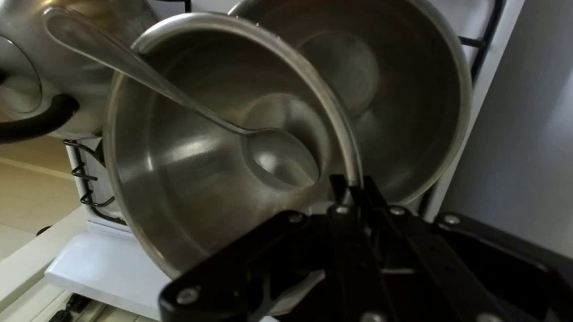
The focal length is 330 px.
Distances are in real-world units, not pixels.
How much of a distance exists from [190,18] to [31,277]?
0.73m

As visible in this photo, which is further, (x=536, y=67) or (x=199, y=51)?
(x=536, y=67)

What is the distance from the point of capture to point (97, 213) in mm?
617

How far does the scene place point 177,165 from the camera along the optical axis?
0.25 m

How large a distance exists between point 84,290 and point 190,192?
1.415ft

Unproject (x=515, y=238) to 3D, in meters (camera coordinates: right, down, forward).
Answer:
(0.076, 0.025, 0.110)

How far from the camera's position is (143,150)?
0.24 metres

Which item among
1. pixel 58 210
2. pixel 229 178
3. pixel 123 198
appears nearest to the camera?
pixel 123 198

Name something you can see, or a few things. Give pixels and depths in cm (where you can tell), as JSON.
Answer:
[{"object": "smaller silver bowl", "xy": [202, 170], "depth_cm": 25.9}, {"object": "bigger silver bowl", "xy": [412, 121]}]

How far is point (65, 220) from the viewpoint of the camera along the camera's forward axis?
0.79m

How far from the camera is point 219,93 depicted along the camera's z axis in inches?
9.06

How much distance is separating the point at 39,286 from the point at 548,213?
0.88 m

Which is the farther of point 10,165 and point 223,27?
point 10,165

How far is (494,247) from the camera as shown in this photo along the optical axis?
104mm

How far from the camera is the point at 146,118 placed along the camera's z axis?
9.21 inches

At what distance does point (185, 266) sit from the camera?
0.23 meters

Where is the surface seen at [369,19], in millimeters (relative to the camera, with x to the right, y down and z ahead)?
(71, -128, 294)
